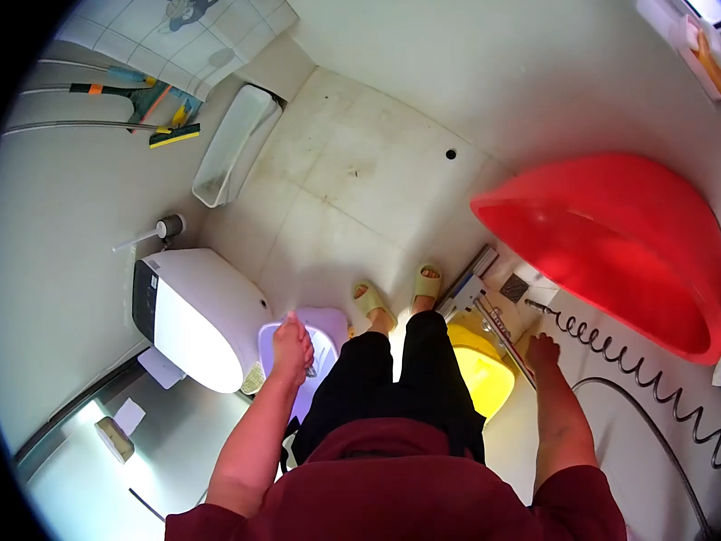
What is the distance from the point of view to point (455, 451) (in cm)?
32.6

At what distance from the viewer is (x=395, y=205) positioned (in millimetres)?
1066

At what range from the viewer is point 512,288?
1.042 m

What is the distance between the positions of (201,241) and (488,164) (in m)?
1.388

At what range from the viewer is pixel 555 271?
818mm

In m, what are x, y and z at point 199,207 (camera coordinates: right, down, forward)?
(-0.811, -0.312, 1.194)

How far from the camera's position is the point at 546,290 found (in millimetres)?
980

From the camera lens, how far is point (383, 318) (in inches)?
42.55

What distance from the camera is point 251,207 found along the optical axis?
3.860 feet

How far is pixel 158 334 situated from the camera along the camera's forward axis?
94.8cm

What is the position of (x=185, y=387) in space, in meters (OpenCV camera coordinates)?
(-0.889, 0.549, 1.092)

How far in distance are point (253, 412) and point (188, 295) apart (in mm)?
751

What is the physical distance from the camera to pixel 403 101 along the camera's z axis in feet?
3.165

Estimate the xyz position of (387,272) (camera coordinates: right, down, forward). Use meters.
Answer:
(0.111, 0.009, 1.126)

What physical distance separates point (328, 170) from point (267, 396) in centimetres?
92.6
